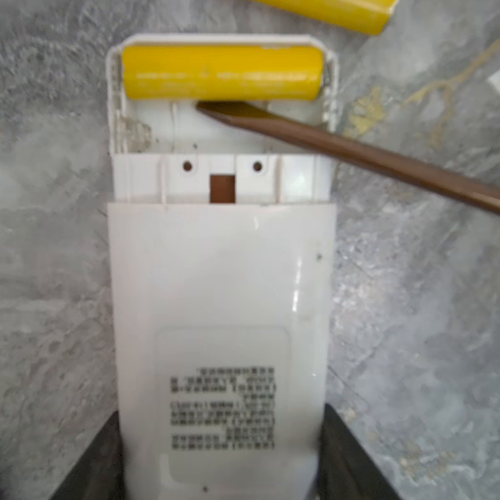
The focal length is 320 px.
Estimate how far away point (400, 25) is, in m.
0.079
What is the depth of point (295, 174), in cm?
7.3
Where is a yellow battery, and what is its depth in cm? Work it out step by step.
Pixel: (167, 71)
Edge pixels: (122, 72), (322, 72)
Span in pixels = 322 - 122 = 200 px
Real span: about 4.3 cm
Depth = focal length * real span / span in pixels = 320 * 4.3 / 200 = 6.9 cm
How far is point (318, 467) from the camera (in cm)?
8.5
